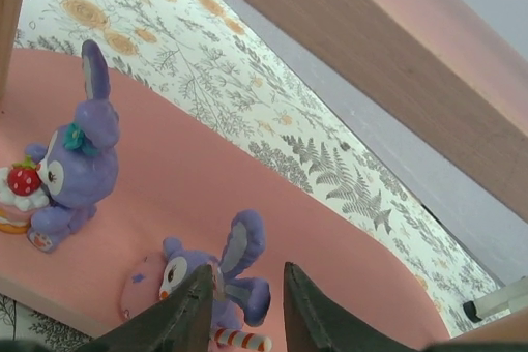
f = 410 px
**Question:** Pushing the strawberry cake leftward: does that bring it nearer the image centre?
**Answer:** No

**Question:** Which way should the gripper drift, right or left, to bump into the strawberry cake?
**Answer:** Left

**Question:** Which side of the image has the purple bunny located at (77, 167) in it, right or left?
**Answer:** Left

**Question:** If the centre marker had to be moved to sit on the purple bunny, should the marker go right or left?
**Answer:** Left

